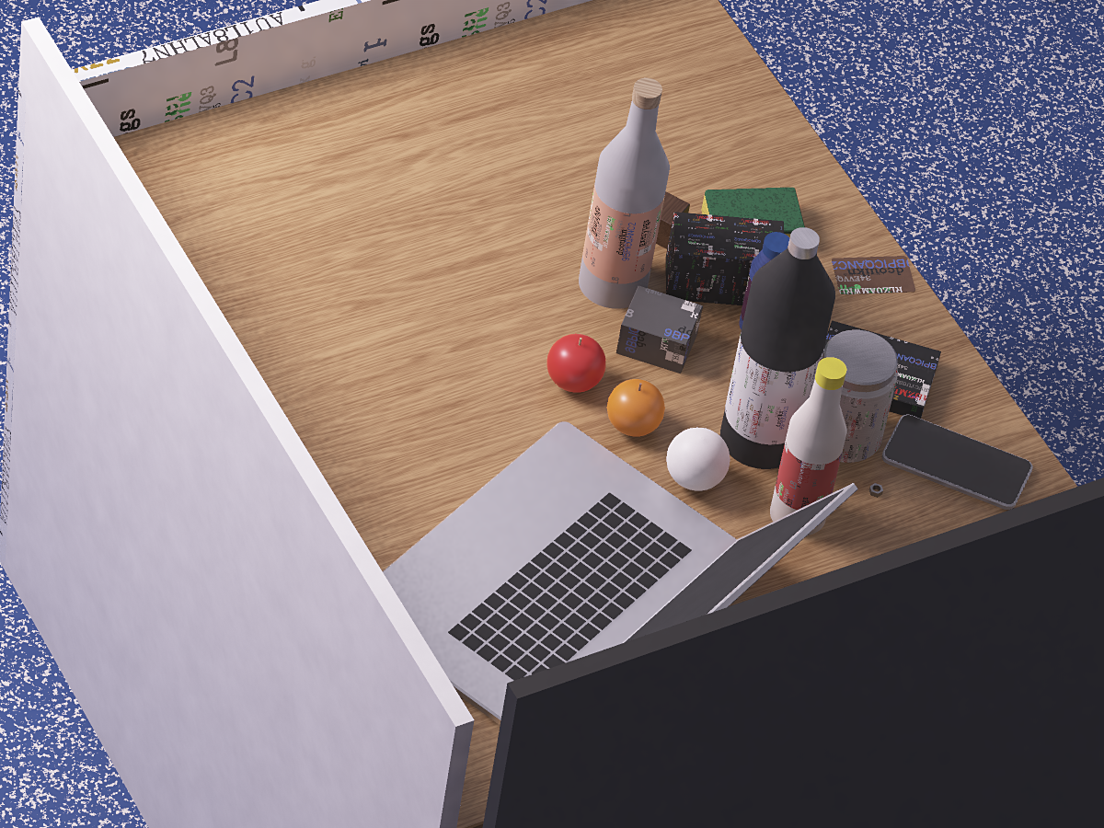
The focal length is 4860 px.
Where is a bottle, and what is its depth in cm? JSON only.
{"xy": [626, 205], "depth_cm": 515.8}
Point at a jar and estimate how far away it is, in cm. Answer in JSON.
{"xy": [864, 389], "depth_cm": 507.9}
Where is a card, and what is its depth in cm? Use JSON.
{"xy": [873, 275], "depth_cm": 535.4}
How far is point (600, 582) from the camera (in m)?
5.003
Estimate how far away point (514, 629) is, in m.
4.950
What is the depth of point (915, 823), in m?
5.011
